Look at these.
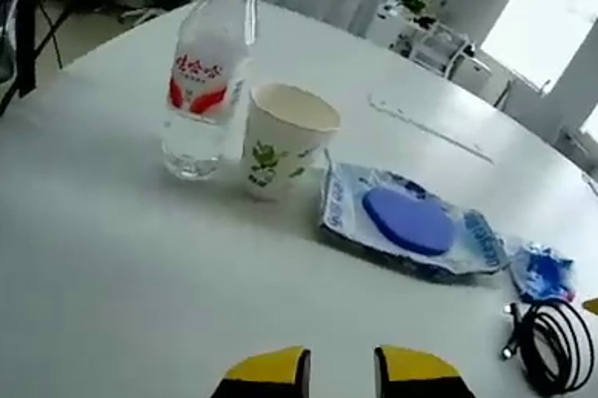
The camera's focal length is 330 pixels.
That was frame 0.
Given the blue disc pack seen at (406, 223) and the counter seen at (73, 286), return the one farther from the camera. blue disc pack
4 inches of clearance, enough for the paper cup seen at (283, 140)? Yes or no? Yes
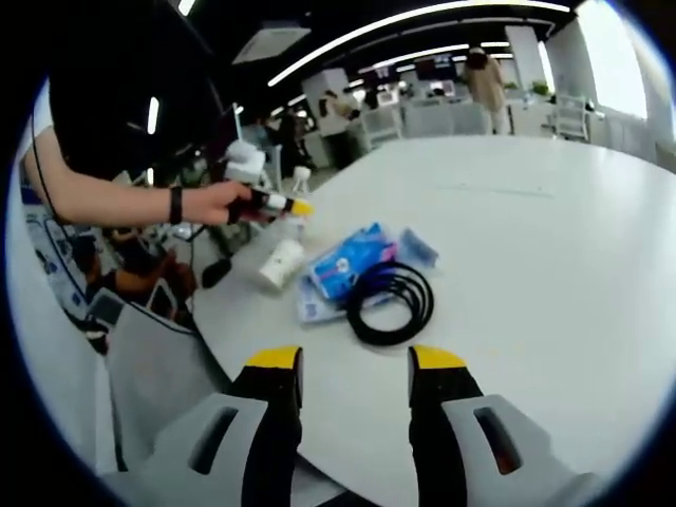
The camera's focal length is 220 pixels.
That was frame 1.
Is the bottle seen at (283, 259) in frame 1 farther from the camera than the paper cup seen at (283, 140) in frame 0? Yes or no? Yes
